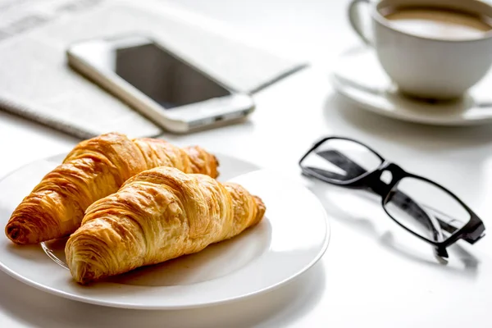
Prompt: does the surface at 302,113 sit further than 210 centimetres away from the lens
(yes/no)
Response: no

Prompt: Can you estimate how far the black eyeglass frame near 385,192 is from the croissant near 95,182? Round it.
Response: about 20 centimetres

Prompt: what is distance of the black eyeglass frame near 385,192 to the camera
Round it.
Response: about 72 centimetres

Prompt: Depth to the eyeglasses near 396,191, please. Round it.
Response: about 72 centimetres

Prompt: What's the range from the camera to the croissant near 95,182? Round it.
Response: about 62 centimetres

Prompt: what is distance between the surface at 453,94 and the eyeglasses near 396,191
Round it.
Response: about 12 centimetres

